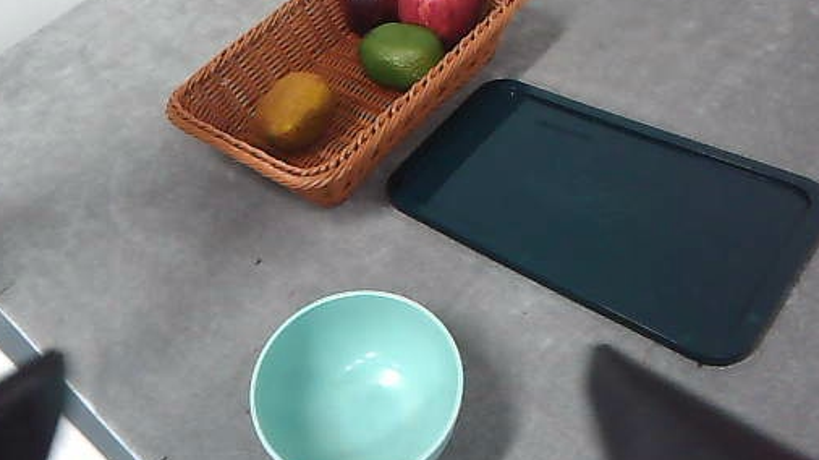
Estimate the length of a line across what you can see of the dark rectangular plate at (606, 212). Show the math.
Actual size ≈ 26.9 cm
Opposite edges: (448, 118), (790, 289)
Size in pixels = √((790 - 448)² + (289 - 118)²) = 382 px
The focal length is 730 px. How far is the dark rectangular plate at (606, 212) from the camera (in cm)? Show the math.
Distance = focal length · actual size / size in pixels = 730 · 26.9 / 382 = 51.4 cm
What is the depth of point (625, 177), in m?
0.53
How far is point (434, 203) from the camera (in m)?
0.55
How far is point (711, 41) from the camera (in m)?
0.61
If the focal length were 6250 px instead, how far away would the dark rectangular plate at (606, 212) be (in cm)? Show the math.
Distance = focal length · actual size / size in pixels = 6250 · 26.9 / 382 = 440.1 cm
